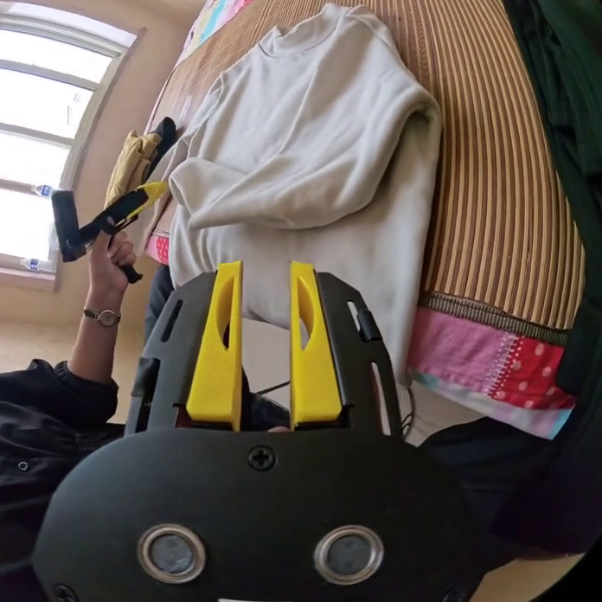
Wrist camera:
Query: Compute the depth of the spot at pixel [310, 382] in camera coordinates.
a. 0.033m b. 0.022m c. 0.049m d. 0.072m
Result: d
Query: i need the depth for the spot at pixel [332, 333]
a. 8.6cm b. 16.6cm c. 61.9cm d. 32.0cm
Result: a
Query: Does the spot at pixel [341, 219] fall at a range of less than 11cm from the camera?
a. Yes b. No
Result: b
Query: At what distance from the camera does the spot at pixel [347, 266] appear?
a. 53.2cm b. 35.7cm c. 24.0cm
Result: c
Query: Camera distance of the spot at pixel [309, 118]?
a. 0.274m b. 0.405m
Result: a
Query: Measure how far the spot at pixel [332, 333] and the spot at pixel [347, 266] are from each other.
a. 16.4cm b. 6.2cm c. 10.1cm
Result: a
